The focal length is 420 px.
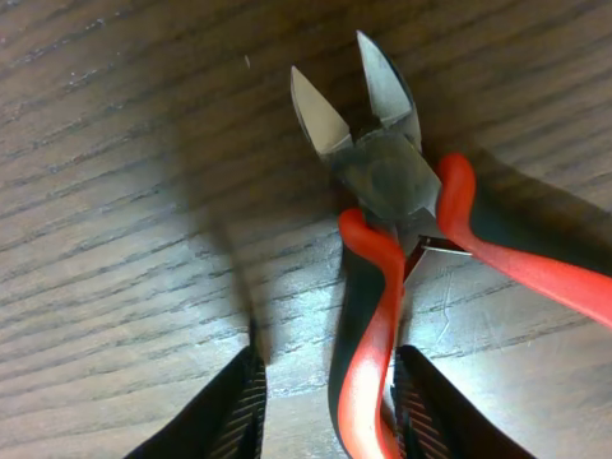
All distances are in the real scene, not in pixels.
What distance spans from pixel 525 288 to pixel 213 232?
69mm

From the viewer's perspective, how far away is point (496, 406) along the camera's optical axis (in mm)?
108

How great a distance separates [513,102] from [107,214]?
0.259 feet

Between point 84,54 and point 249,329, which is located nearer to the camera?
point 84,54

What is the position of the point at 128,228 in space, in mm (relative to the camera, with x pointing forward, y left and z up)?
(86, 36, 0)

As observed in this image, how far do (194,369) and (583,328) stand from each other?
0.095 m

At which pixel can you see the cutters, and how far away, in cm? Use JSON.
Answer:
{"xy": [389, 179], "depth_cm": 6.7}

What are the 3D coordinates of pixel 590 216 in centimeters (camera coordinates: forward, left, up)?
(7.9, -5.7, 0.3)

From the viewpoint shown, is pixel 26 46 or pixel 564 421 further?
pixel 564 421

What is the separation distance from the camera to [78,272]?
0.092 meters

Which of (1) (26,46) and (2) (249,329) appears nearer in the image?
(1) (26,46)

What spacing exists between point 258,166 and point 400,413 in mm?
65

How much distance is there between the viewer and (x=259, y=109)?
0.072 metres

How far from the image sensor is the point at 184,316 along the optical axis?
0.317 ft

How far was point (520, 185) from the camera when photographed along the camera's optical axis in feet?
0.252

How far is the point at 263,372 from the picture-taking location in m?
0.097

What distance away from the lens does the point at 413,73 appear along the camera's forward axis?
0.223 feet

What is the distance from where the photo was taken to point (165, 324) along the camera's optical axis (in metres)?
0.098
